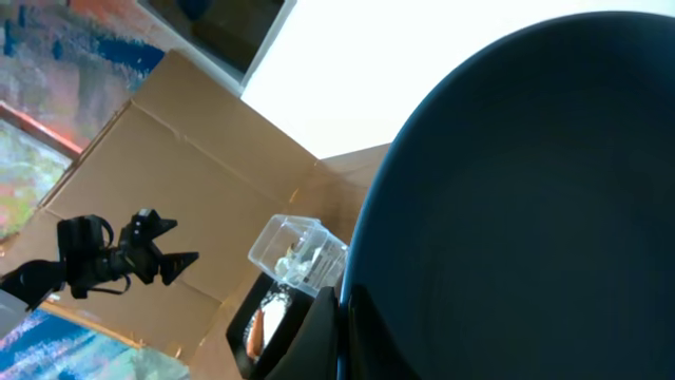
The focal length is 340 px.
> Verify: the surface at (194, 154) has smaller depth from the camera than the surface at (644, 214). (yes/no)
No
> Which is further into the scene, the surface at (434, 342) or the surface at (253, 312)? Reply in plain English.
Out of the surface at (434, 342) and the surface at (253, 312), the one further from the camera is the surface at (253, 312).
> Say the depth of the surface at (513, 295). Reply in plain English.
The camera depth at the surface at (513, 295) is 140 millimetres.
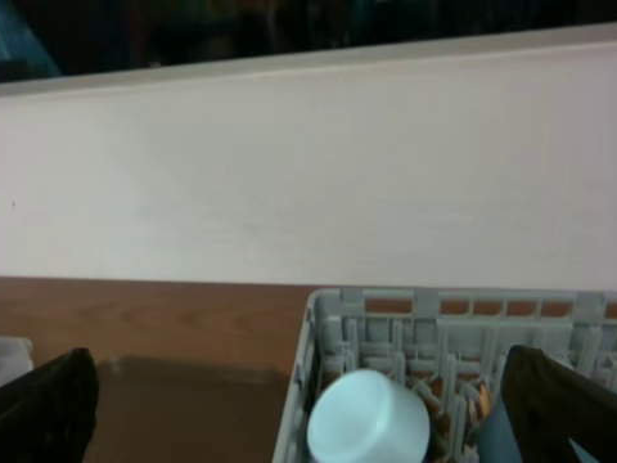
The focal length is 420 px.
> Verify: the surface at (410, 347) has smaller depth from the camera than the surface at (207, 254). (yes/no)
Yes
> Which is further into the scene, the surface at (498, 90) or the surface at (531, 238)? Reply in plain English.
Out of the surface at (498, 90) and the surface at (531, 238), the one further from the camera is the surface at (531, 238).
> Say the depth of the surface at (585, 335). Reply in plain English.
The camera depth at the surface at (585, 335) is 527 millimetres.
